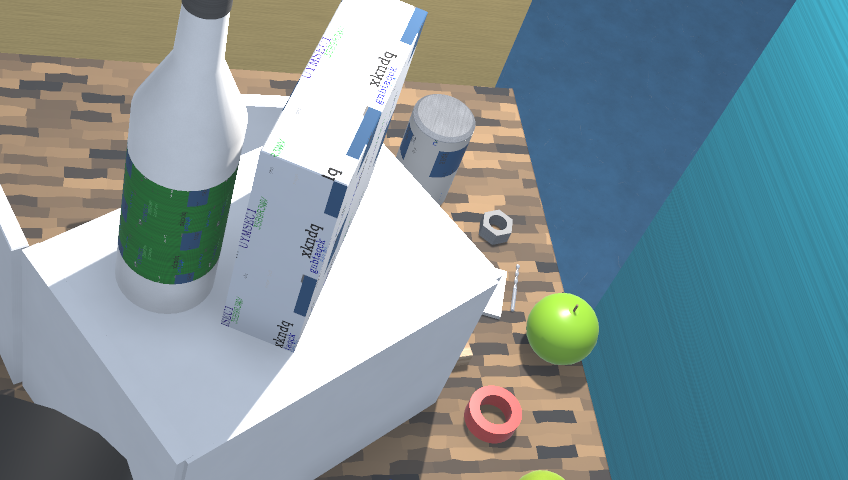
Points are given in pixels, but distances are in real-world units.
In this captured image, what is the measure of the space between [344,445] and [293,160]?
0.387 meters

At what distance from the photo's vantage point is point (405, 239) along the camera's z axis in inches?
40.40

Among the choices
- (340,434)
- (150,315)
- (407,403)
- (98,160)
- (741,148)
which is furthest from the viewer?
(741,148)

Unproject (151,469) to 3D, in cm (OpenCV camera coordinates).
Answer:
(-20.1, 16.9, 90.2)

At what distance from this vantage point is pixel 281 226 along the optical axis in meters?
0.824

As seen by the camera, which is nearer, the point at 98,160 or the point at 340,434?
the point at 340,434

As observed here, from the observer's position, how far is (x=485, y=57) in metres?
1.520

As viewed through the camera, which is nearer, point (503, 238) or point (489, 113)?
point (503, 238)

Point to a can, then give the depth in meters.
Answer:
(436, 142), 1.230 meters

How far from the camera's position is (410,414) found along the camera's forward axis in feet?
3.790

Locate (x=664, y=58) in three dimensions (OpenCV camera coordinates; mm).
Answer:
(562, -424, 2859)

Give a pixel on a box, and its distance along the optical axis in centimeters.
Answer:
[319, 167], 77.8 centimeters

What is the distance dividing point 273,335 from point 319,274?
0.093 m

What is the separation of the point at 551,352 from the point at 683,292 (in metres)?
0.523

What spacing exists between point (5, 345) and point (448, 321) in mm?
386

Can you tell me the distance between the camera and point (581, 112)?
2.678 meters

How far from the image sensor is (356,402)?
1.012 metres

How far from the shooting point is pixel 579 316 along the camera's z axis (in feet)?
3.953

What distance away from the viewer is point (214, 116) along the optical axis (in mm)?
774
